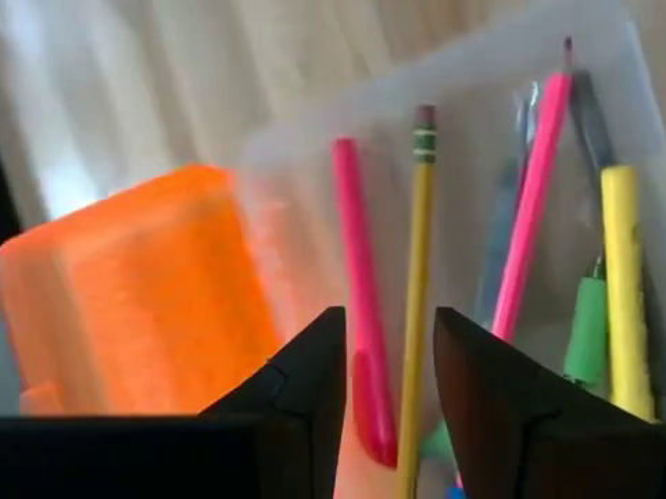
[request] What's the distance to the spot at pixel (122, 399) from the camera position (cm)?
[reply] 23.4 centimetres or so.
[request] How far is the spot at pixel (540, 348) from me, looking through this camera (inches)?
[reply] The camera is 6.2 inches from the spot at pixel (540, 348).
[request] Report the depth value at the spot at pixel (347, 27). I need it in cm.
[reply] I'd estimate 17.8 centimetres.
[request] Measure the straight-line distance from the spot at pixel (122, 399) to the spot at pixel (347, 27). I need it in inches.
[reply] They're about 8.2 inches apart.
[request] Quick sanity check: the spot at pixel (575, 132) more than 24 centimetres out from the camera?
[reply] no
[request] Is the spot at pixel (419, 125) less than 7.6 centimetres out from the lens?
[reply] no
